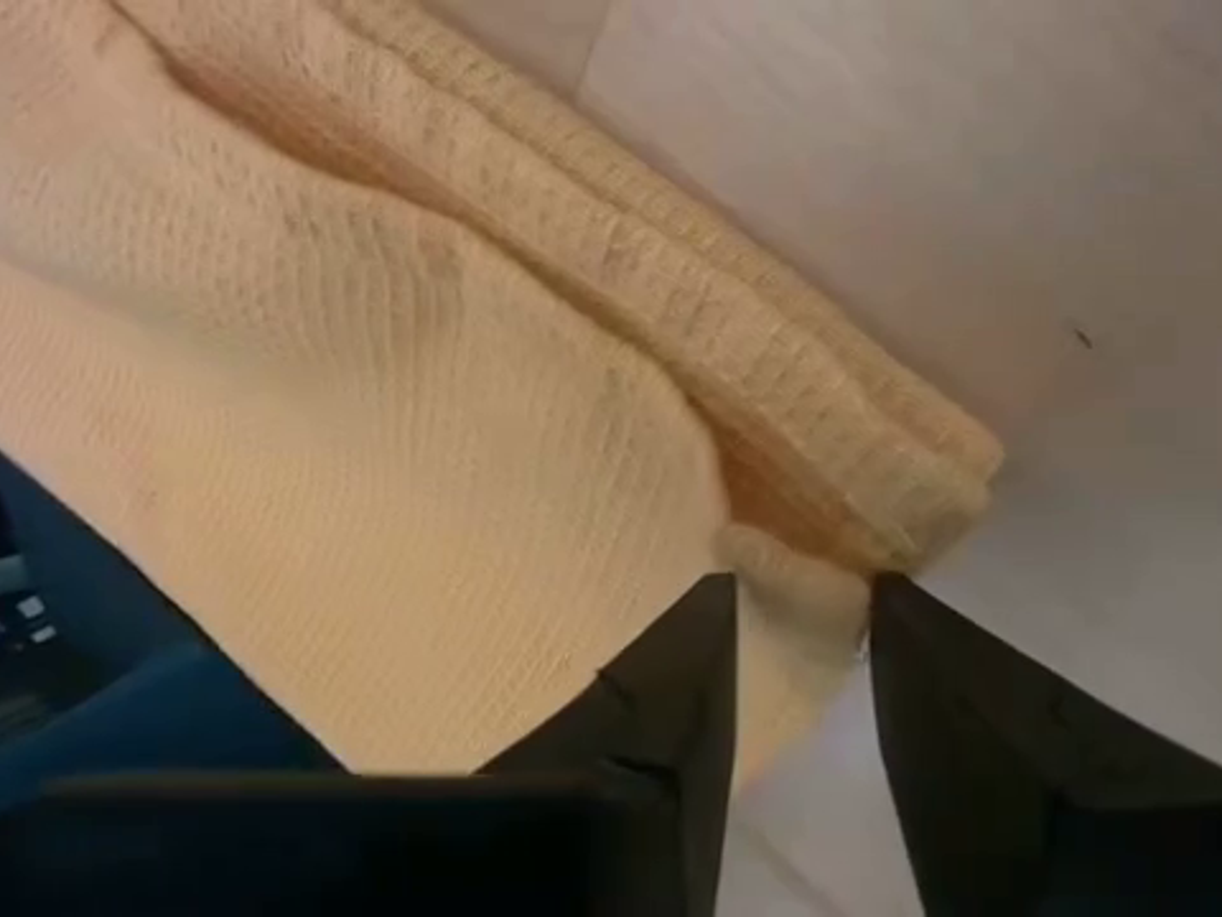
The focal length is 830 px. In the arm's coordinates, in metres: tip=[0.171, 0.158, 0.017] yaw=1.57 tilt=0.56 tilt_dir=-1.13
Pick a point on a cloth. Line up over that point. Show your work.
Cloth: at (403, 370)
Spot straight below the gripper: (813, 596)
Error right in the image ≈ -0.077 m
Error up in the image ≈ 0.012 m
Image right, in the arm's axes = (cos(yaw), sin(yaw)) = (cos(1.57), sin(1.57)) = (0.001, 1.000)
Image up, in the arm's axes = (-sin(yaw), cos(yaw)) = (-1.000, 0.001)
Move = error right × image right + error up × image up = -0.077 × (0.001, 1.000) + 0.012 × (-1.000, 0.001) = (-0.012, -0.077) m
Target = tip + move = (0.171, 0.158) + (-0.012, -0.077) = (0.159, 0.081) m
Distance to move = √((-0.012)² + (-0.077)²) = 0.078 m
Already lined up (within 0.02 m)? 0.078 ≥ 0.02, so no
